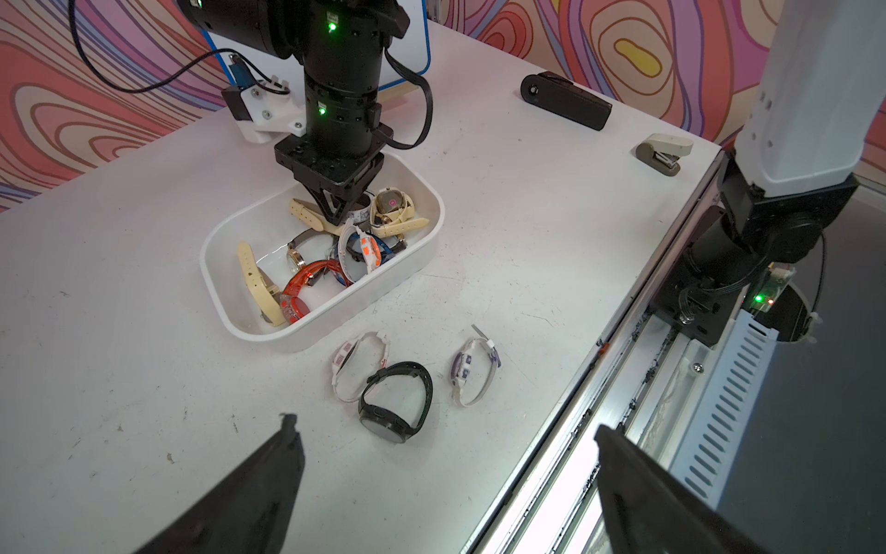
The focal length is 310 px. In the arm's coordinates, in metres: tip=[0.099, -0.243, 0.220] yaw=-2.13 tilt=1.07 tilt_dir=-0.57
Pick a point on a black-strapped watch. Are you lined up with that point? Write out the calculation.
Black-strapped watch: pixel (380, 420)
Going straight down, the gripper lands at: (441, 481)
Gap right in the picture ≈ -0.050 m
Gap up in the picture ≈ 0.039 m
Picture right, in the arm's axes = (cos(yaw), sin(yaw)) = (cos(-2.13), sin(-2.13)) = (-0.531, -0.848)
Picture up, in the arm's axes = (-sin(yaw), cos(yaw)) = (0.848, -0.531)
Move = gap right · picture right + gap up · picture up = -0.050 · (-0.531, -0.848) + 0.039 · (0.848, -0.531) = (0.060, 0.022) m
Target = tip + move = (0.099, -0.243) + (0.060, 0.022) = (0.159, -0.221) m
Distance to move = √(0.060² + 0.022²) = 0.064 m
Lined up (within 0.02 m)? 0.064 ≥ 0.02, so no
